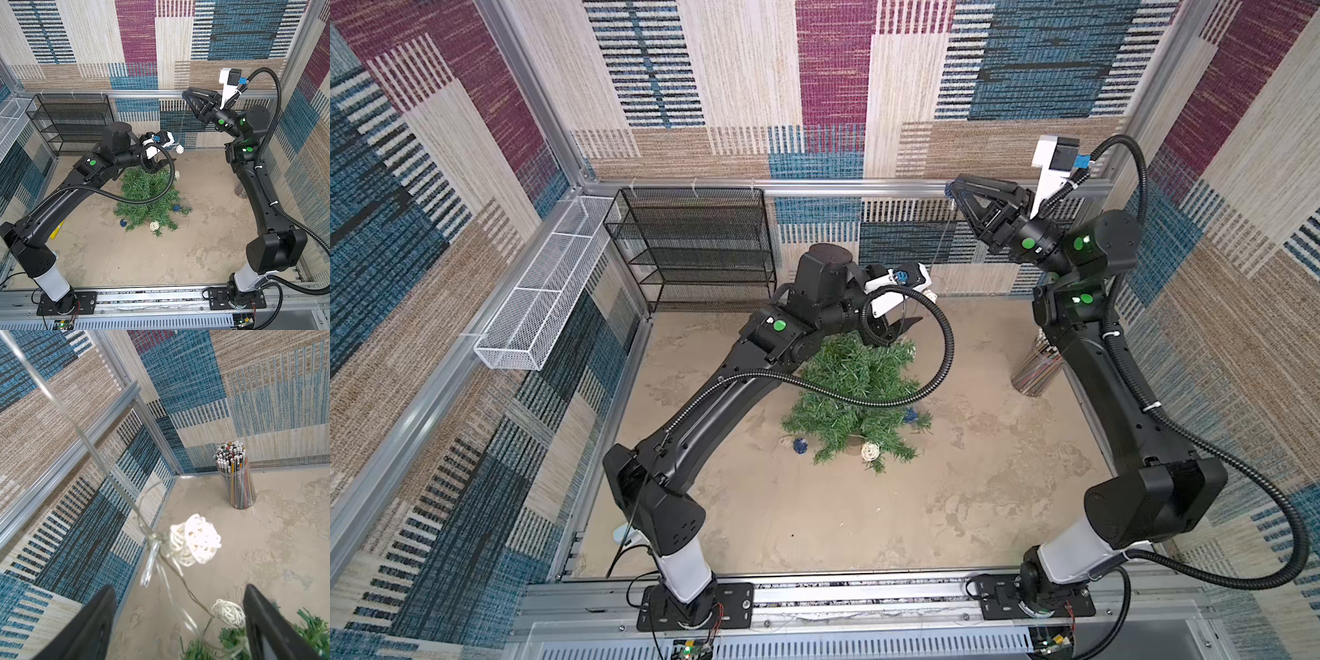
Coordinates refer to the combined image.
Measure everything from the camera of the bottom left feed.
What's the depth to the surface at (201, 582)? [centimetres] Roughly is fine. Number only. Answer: 49
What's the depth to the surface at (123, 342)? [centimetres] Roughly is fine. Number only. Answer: 54
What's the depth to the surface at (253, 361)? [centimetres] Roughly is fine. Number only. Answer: 43
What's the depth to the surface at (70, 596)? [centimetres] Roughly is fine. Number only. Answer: 50
